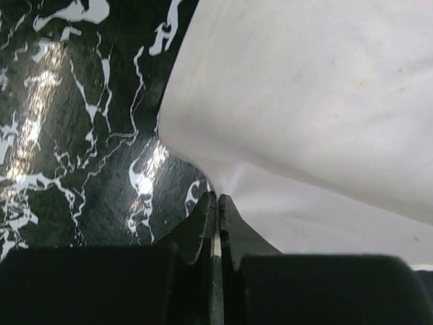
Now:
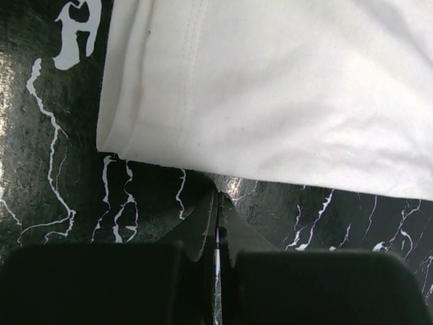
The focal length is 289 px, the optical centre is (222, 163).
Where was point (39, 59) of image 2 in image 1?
[143, 47]
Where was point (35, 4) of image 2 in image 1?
[148, 22]
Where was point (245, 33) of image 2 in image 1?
[249, 52]
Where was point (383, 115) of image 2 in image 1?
[336, 120]
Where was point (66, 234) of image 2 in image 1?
[130, 144]
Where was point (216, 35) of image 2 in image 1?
[233, 50]
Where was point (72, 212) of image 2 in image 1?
[137, 131]
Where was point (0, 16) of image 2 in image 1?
[132, 25]
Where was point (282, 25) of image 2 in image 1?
[272, 52]
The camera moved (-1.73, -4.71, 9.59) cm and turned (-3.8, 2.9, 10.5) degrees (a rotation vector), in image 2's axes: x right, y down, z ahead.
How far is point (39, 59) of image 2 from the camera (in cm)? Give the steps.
In image 1: (143, 47)
Lens distortion: small
Corrected for the turn = (143, 47) rotated by (3.8, -2.9, -10.5) degrees = (102, 41)
Disparity in x = 102 − 39 = 63 px
Pixels from centre = 102 − 222 = -120 px
Depth = (focal length × move right − pixels from centre × move ahead) ÷ disparity = (289 × (-1.73) − (-120) × 9.59) ÷ 63 = (-499.97 − (-1150.8)) ÷ 63 = 650.83 ÷ 63 = 10.3 cm
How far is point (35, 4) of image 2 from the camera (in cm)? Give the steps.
In image 1: (148, 22)
Lens distortion: small
Corrected for the turn = (148, 22) rotated by (3.8, -2.9, -10.5) degrees = (102, 13)
Disparity in x = 102 − 35 = 67 px
Pixels from centre = 102 − 222 = -120 px
Depth = (focal length × move right − pixels from centre × move ahead) ÷ disparity = (289 × (-1.73) − (-120) × 9.59) ÷ 67 = (-499.97 − (-1150.8)) ÷ 67 = 650.83 ÷ 67 = 9.7 cm
